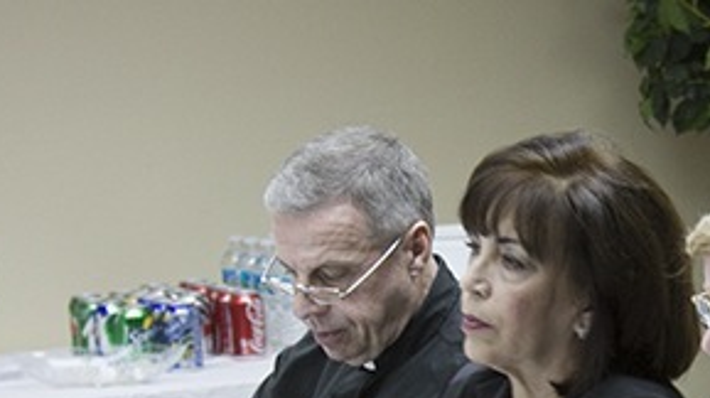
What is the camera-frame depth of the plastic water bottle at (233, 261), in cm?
1006.5
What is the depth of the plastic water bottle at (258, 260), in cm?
990.7
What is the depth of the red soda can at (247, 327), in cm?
956.9
